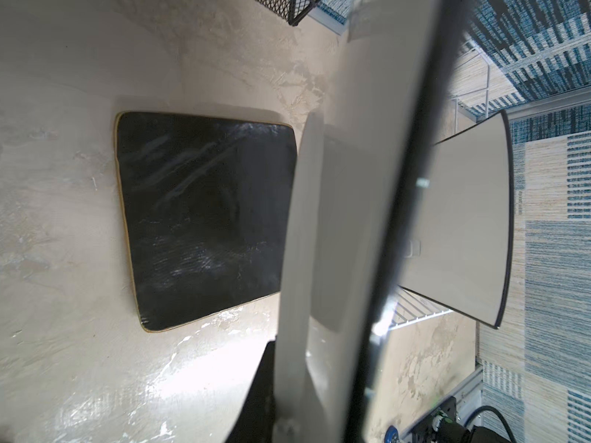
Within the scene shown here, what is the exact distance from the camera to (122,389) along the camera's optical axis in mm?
248

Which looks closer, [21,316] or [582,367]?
[21,316]

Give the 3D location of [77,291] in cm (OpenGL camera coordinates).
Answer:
(-19.7, -5.9, -22.7)

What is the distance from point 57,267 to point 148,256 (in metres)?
0.069

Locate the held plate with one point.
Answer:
(344, 237)

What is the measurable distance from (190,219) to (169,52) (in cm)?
16.9

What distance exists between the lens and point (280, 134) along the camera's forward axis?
323mm

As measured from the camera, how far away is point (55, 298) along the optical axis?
0.717 feet

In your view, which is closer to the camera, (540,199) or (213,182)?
(213,182)

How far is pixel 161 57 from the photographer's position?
25.9cm

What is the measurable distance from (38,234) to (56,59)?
0.469ft

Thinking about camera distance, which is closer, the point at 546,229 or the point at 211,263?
the point at 211,263

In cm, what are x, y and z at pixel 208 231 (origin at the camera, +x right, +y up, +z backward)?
(-9.8, -1.0, -28.0)

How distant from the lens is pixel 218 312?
28.6 centimetres

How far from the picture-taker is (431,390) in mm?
607

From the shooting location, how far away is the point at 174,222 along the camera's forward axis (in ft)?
0.852

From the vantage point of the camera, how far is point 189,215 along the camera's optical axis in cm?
26.8

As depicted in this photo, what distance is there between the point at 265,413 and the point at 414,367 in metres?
0.624
